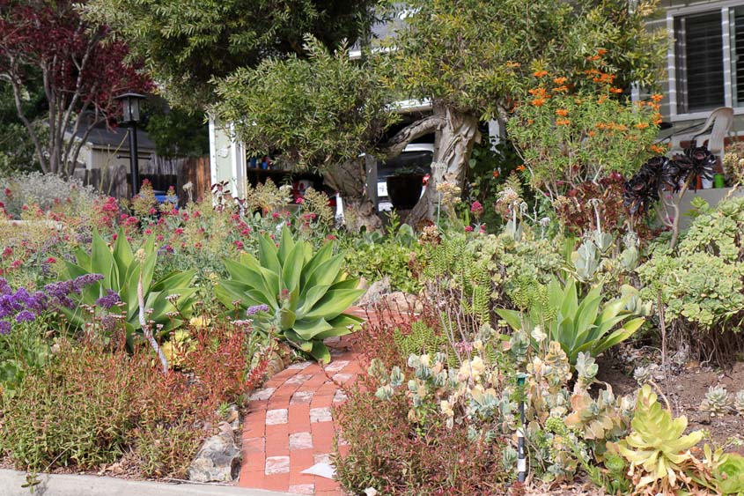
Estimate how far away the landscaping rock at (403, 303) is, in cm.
732.8
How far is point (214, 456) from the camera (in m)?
4.141
